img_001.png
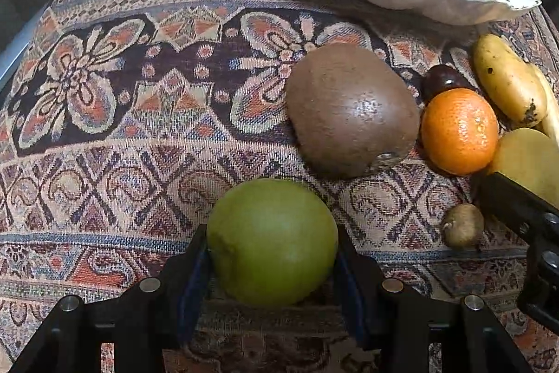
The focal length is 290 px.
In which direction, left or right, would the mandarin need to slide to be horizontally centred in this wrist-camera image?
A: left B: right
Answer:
A
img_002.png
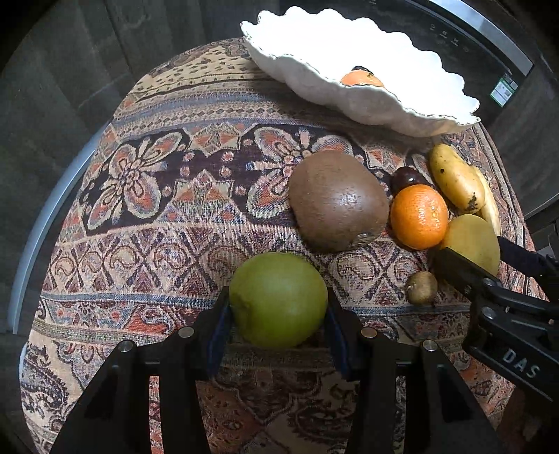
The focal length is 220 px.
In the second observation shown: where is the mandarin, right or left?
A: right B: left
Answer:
A
